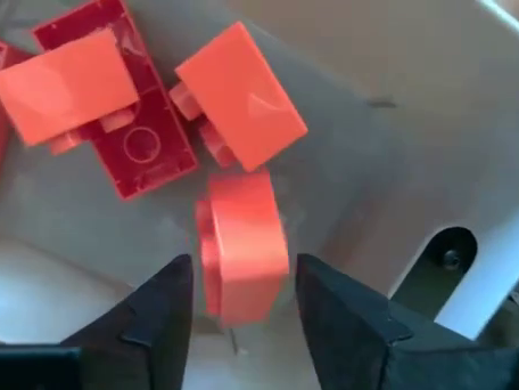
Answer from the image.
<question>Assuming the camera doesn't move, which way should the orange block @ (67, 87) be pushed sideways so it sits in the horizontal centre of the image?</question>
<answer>Right.</answer>
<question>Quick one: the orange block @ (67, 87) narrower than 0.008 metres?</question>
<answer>No.</answer>
